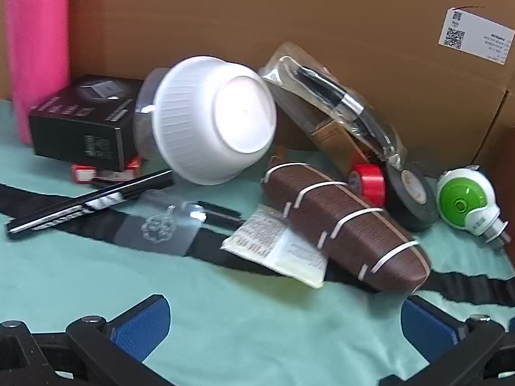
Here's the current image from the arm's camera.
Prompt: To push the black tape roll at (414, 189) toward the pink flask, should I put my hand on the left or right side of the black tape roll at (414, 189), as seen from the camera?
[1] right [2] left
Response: [1] right

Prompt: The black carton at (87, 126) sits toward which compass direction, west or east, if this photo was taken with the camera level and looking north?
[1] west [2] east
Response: [1] west

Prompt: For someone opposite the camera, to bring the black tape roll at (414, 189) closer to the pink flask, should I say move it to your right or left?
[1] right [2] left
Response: [1] right

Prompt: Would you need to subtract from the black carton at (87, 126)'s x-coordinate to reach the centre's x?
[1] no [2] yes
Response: [1] no

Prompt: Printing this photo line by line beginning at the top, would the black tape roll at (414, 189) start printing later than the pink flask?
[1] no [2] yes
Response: [2] yes

